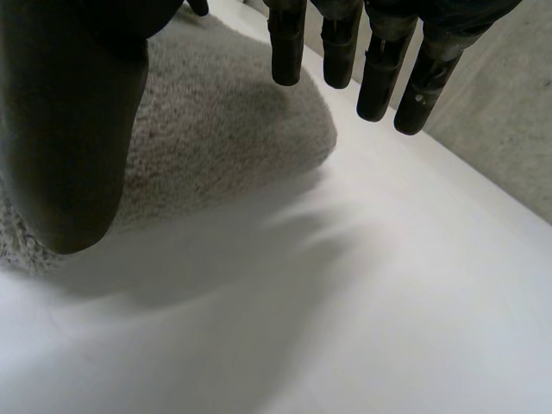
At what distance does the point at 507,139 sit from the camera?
527mm

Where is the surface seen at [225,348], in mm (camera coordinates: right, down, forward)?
(-29, 87, 204)

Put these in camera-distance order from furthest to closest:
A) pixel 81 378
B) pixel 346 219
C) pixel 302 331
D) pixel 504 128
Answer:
pixel 504 128, pixel 346 219, pixel 302 331, pixel 81 378

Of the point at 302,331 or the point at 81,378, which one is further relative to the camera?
the point at 302,331

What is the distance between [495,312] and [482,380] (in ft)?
0.263

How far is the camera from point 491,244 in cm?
39.1

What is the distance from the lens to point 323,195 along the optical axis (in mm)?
334

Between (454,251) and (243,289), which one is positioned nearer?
(243,289)

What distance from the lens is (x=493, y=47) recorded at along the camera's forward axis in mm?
521

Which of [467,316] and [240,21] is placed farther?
[240,21]

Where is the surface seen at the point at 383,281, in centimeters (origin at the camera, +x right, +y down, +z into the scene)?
(9.3, 6.5, 28.6)

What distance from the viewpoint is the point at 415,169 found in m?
0.457

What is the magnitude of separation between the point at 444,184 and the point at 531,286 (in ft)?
0.528

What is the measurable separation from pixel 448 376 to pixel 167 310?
0.206 m

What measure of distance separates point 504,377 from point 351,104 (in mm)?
406

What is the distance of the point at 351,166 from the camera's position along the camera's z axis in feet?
1.288

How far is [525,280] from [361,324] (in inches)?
9.22

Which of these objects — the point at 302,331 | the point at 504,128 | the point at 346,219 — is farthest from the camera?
the point at 504,128

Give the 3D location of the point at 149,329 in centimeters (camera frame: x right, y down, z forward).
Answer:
(-7.2, 7.3, 19.7)

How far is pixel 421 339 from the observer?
0.261m

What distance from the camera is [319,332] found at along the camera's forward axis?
233 millimetres

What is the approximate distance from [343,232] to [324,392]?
139mm

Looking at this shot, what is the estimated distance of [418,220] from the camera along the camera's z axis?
1.208 feet
